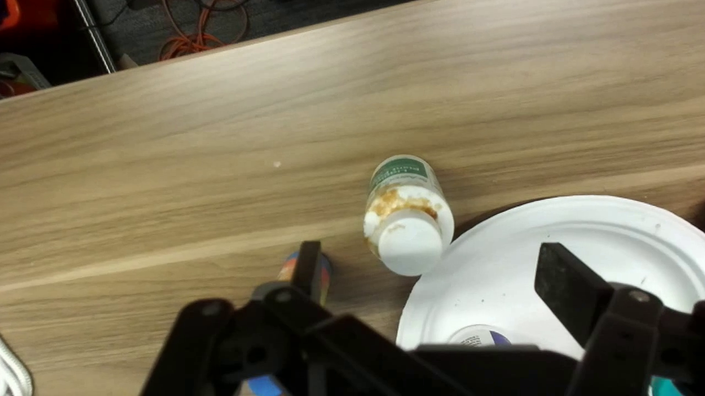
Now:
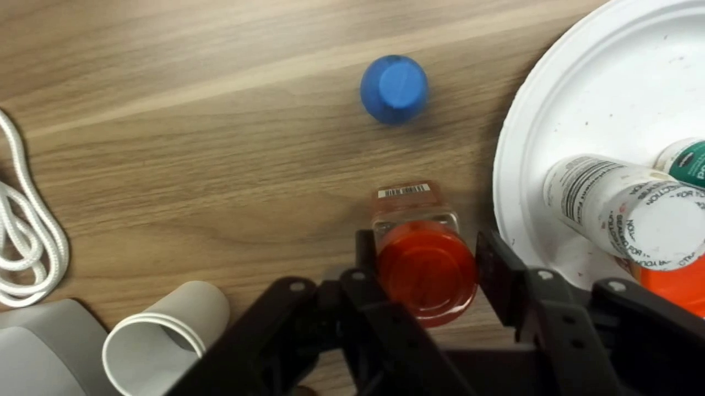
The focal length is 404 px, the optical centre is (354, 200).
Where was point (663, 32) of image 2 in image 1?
[546, 234]
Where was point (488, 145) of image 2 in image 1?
[397, 313]
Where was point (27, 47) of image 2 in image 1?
out of view
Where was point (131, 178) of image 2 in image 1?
[83, 328]
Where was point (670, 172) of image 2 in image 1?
hidden
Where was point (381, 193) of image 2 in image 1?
hidden
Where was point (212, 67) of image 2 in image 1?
[147, 243]
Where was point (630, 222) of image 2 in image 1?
out of view
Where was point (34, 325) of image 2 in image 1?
out of view
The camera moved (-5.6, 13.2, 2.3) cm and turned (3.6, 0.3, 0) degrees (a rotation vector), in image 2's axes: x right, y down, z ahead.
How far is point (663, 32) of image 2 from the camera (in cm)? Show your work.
Match in image 1: (546, 234)
Lens distortion: small
With the camera's turn undone = (546, 234) rotated by (-3.6, -0.3, 0) degrees = (545, 260)
Disparity in y = 260 - 32 = 228 px
Pixels from centre = 260 - 200 = 60 px
Depth = (focal length * move down - pixels from centre * move ahead) / disparity = (404 * 13.2 - 60 * 2.3) / 228 = (5332.8 - 138) / 228 = 5194.8 / 228 = 22.8 cm
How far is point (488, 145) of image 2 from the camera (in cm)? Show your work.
Match in image 1: (397, 313)
Lens distortion: small
With the camera's turn undone = (397, 313) rotated by (-3.6, -0.3, 0) degrees = (396, 341)
Disparity in y = 341 - 145 = 196 px
Pixels from centre = 341 - 200 = 141 px
Depth = (focal length * move down - pixels from centre * move ahead) / disparity = (404 * 13.2 - 141 * 2.3) / 196 = (5332.8 - 324.3) / 196 = 5008.5 / 196 = 25.6 cm
